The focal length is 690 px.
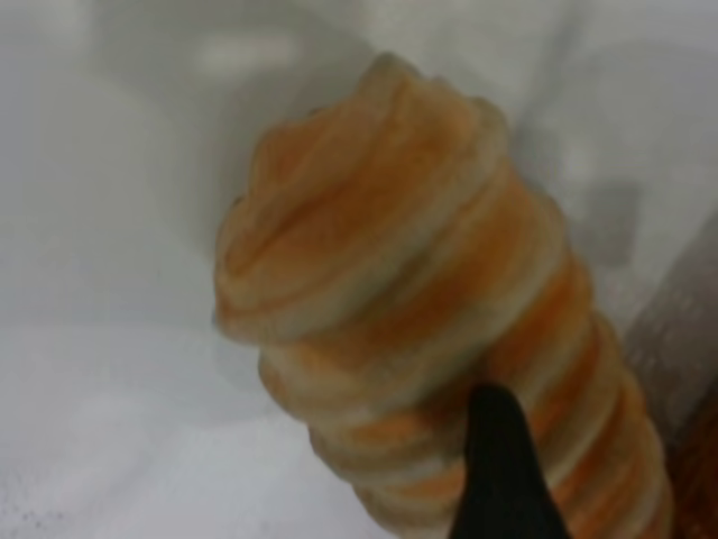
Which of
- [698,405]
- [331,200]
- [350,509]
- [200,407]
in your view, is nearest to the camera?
[331,200]

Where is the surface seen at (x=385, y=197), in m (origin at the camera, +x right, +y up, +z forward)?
(0.003, 0.012, 0.101)

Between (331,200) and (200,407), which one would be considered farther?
(200,407)

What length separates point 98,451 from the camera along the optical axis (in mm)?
123

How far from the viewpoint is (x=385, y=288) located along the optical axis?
0.10m

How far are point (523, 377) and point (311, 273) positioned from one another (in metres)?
0.04

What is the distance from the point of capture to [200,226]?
11.8 centimetres

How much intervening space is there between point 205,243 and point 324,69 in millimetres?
36

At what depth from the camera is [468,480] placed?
9.2 centimetres

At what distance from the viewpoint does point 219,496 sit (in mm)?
134

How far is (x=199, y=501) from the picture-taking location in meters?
0.13

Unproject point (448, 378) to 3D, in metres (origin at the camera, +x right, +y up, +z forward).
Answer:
(0.012, -0.016, 0.105)

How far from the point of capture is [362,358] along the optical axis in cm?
10.4

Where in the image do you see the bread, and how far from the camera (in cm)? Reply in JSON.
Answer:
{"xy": [393, 281], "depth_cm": 10.2}

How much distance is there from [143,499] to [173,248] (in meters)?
0.05

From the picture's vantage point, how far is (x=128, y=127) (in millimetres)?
109

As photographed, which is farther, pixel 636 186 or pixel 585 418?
pixel 636 186

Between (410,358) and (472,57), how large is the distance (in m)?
0.06
